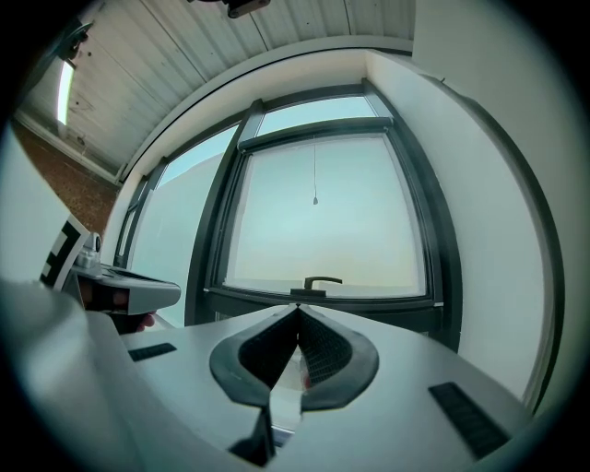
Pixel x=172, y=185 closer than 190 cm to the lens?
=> Yep
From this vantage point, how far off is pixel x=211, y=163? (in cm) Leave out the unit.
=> 88.9
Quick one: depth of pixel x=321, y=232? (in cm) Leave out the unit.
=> 51.8
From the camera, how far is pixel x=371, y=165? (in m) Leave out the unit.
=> 0.549
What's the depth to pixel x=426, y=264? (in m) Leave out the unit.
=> 0.333
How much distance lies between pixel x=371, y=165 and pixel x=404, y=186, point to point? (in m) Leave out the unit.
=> 0.178
